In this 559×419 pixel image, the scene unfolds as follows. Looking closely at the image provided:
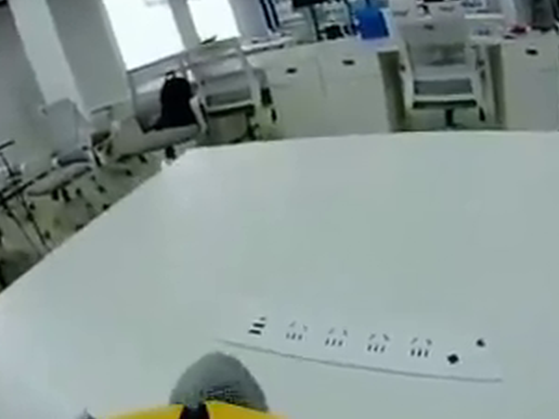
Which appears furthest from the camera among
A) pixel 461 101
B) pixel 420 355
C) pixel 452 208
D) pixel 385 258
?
pixel 461 101

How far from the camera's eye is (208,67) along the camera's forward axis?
8.937 ft

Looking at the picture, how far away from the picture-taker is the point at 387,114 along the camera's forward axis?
2454 millimetres

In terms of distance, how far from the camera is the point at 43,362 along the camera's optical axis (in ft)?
1.264

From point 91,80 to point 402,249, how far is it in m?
4.336

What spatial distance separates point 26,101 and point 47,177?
2.374 meters

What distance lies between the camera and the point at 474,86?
2146 millimetres

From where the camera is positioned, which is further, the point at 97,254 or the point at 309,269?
the point at 97,254

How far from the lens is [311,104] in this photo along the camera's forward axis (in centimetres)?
262.4

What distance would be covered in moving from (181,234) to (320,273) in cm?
26.3

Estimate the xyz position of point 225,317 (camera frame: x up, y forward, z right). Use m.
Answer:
(-0.120, 0.420, -0.057)

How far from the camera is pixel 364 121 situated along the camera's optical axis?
2541 mm

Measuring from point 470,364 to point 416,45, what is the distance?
236.3 cm

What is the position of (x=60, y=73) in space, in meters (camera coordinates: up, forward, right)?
(1.582, 3.693, -2.349)

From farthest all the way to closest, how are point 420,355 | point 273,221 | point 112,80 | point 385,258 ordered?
point 112,80, point 273,221, point 385,258, point 420,355

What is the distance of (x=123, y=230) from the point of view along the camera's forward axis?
2.249ft

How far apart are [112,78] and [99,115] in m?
0.974

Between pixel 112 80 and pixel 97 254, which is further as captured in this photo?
pixel 112 80

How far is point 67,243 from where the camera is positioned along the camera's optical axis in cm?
68.8

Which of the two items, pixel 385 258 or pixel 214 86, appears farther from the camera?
pixel 214 86

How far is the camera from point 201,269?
1.695ft

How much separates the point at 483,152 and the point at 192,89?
2.316 meters

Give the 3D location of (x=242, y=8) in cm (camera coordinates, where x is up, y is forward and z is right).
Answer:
(328.6, 581.9, -44.3)
